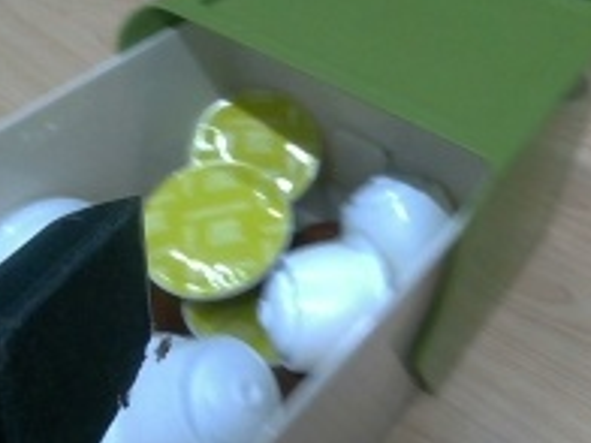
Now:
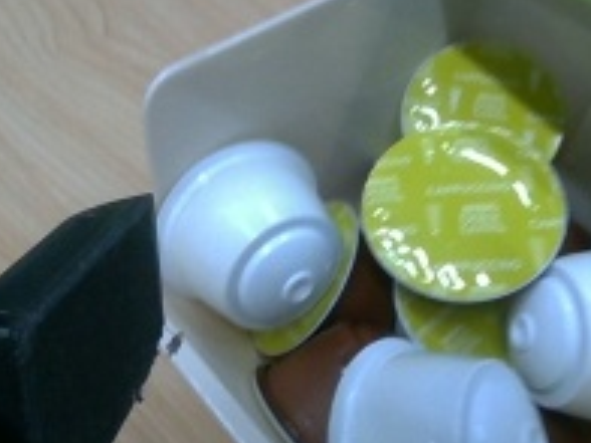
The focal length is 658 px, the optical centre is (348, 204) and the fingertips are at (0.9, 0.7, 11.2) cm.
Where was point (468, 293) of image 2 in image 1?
[215, 291]
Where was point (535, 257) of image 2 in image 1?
[265, 256]
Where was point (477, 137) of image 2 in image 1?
[227, 170]
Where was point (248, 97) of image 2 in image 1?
[41, 164]
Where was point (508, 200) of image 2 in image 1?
[244, 215]
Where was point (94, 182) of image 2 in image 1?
out of view
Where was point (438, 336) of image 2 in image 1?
[219, 331]
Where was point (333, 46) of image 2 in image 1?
[109, 114]
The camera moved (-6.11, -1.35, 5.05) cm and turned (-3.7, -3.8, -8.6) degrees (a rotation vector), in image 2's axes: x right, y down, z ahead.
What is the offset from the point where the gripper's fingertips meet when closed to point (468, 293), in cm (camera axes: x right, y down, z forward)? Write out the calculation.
Match in image 1: (215, 291)
Lens distortion: small
With the camera's turn undone = (215, 291) rotated by (3.7, 3.8, 8.6) degrees = (252, 230)
Disparity in x = 252 - 468 = -216 px
Pixels from centre = 252 - 348 = -96 px
Depth = (focal length * move right - pixels from centre * move ahead) / disparity = (658 * (-6.11) - (-96) * 5.05) / (-216) = (-4020.38 - (-484.8)) / (-216) = -3535.58 / (-216) = 16.4 cm
Right of the camera = (x - centre x) * depth / focal length = (468 - 348) * 16.4 / 658 = 3.0 cm
Down from the camera = (y - centre y) * depth / focal length = (293 - 204) * 16.4 / 658 = 2.2 cm
Offset = (right, down, depth) - fingertips = (3.0, 2.2, 16.4) - (0.9, 0.7, 11.2) = (2.1, 1.5, 5.2) cm
Would the fingertips close on that exact spot? no
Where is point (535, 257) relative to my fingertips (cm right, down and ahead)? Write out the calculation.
Match in image 1: (265, 256)
Lens distortion: small
With the camera's turn undone = (265, 256) rotated by (3.7, 3.8, 8.6) degrees = (305, 204)
Disparity in x = 305 - 535 = -230 px
Pixels from centre = 305 - 348 = -43 px
Depth = (focal length * move right - pixels from centre * move ahead) / disparity = (658 * (-6.11) - (-43) * 5.05) / (-230) = (-4020.38 - (-217.15)) / (-230) = -3803.23 / (-230) = 16.5 cm
Right of the camera = (x - centre x) * depth / focal length = (535 - 348) * 16.5 / 658 = 4.7 cm
Down from the camera = (y - centre y) * depth / focal length = (257 - 204) * 16.5 / 658 = 1.3 cm
Offset = (right, down, depth) - fingertips = (4.7, 1.3, 16.5) - (0.9, 0.7, 11.2) = (3.8, 0.6, 5.3) cm
Would the fingertips close on that exact spot? no
